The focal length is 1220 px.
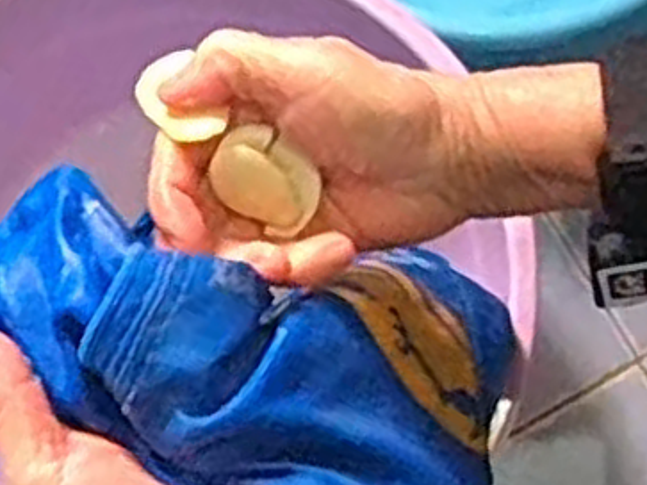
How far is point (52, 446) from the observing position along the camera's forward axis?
35.1 cm

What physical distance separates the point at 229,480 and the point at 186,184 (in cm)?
9.8

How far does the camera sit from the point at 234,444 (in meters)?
0.36

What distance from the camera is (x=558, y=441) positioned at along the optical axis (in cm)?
77.3

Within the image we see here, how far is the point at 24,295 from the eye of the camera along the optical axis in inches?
14.54

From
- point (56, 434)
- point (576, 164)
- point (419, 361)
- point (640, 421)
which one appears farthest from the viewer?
point (640, 421)

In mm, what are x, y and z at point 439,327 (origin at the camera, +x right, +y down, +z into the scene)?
(46, 33, 479)

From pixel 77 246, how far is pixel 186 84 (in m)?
0.07

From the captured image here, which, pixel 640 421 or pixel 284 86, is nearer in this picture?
pixel 284 86

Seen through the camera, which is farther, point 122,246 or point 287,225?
point 287,225

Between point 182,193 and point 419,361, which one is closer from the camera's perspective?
point 182,193

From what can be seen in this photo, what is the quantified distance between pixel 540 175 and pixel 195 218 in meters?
0.11

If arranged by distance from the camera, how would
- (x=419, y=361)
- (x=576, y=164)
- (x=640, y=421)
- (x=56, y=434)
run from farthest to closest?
(x=640, y=421) > (x=419, y=361) > (x=576, y=164) > (x=56, y=434)

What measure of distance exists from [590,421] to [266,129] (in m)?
0.44

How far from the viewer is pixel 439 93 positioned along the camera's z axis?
39.2 centimetres

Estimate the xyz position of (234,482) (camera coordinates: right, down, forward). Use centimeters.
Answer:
(-2.7, 7.2, 36.4)

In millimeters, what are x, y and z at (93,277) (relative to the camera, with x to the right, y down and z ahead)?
(-68, 10, 362)

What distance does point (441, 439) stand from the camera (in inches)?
17.26

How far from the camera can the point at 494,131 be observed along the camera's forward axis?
39.0 cm

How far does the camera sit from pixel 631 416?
0.77 metres

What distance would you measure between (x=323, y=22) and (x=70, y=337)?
1.267ft

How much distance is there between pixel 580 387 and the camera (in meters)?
0.78
